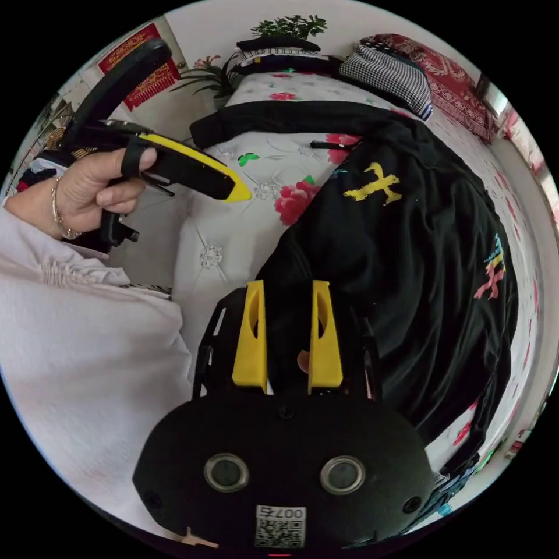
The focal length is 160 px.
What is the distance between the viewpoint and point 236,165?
235mm

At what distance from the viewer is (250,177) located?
224 mm
